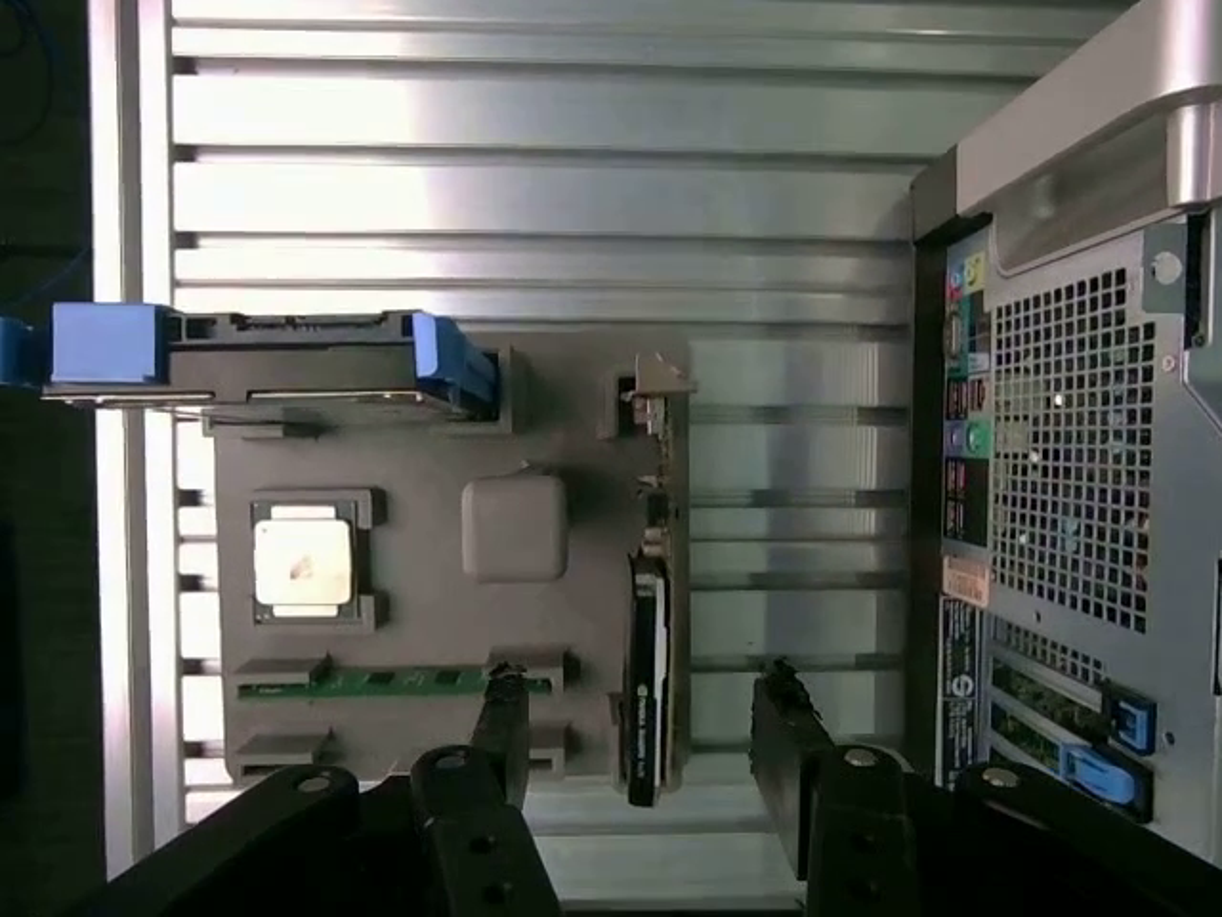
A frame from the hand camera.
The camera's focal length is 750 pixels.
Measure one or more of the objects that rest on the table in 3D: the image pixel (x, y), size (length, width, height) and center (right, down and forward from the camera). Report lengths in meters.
gray motherboard fixture: [411, 509]; [0.205, 0.202, 0.161]; [-0.073, 0.044, 0.274] m

